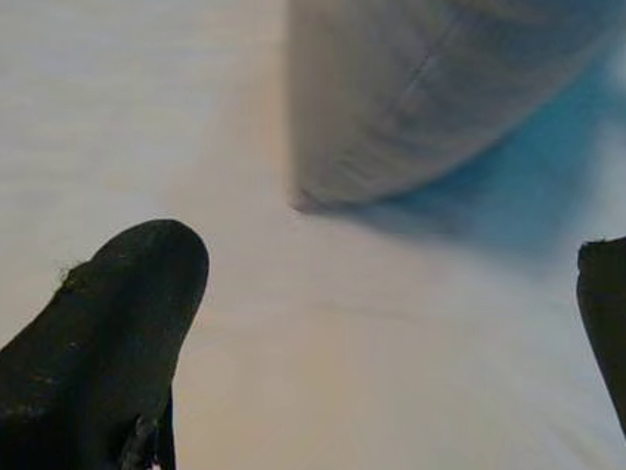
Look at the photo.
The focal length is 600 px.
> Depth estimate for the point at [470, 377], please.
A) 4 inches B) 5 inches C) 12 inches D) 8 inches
C)
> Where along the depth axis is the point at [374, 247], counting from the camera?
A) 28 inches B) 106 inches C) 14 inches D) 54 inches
C)
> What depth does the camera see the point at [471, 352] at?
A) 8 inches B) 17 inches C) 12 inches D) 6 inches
C)
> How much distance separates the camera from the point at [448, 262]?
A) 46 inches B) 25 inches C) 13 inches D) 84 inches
C)
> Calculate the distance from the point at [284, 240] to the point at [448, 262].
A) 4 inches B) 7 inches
A)
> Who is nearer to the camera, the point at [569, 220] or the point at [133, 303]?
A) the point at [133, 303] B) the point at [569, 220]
A)
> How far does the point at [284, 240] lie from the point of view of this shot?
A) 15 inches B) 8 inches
A)
